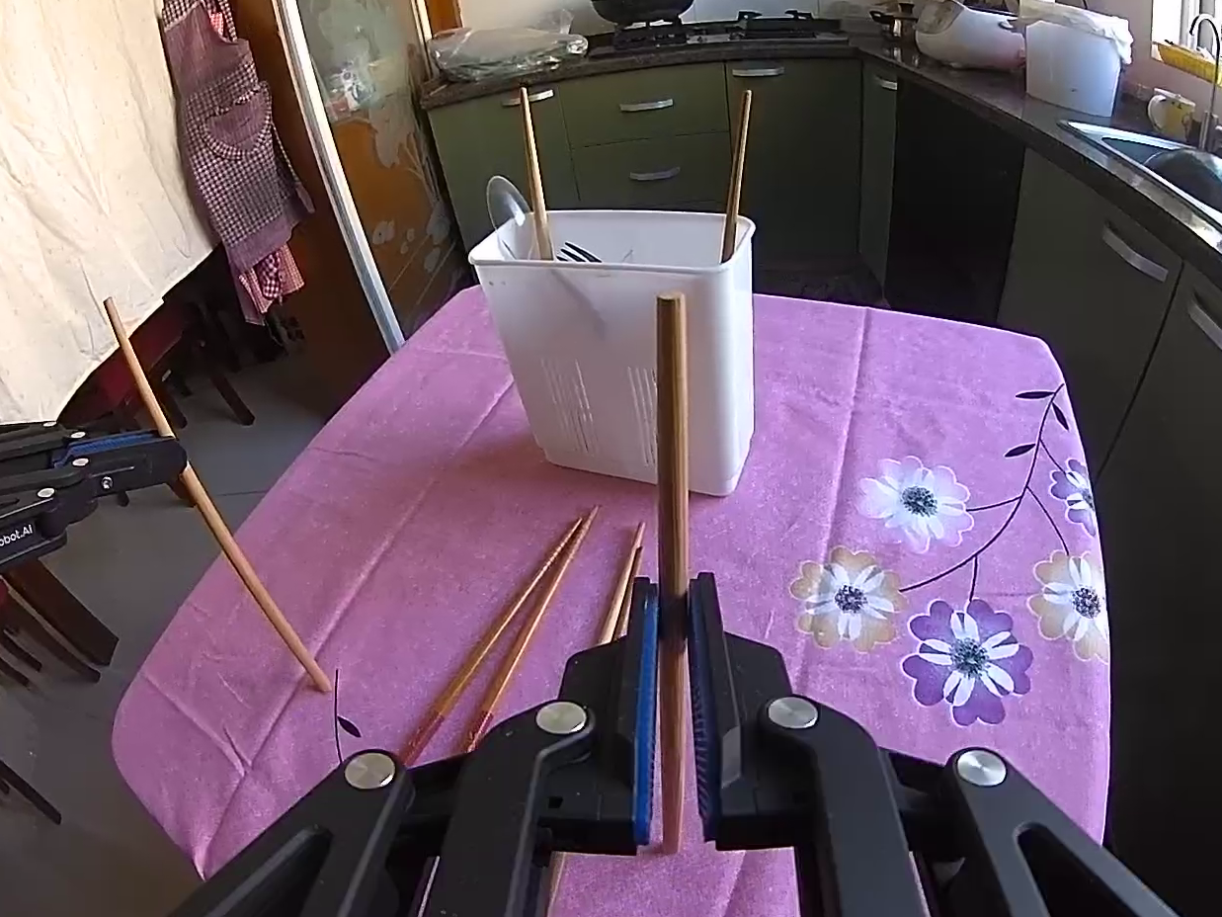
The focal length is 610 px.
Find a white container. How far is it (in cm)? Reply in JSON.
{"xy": [577, 328], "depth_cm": 30.4}
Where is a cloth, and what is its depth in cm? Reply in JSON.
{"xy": [917, 449], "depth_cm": 37.6}
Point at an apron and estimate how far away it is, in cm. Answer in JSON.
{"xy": [248, 190], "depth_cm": 101.5}
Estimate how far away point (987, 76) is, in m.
1.032
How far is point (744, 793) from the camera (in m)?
0.070
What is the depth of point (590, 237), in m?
0.328
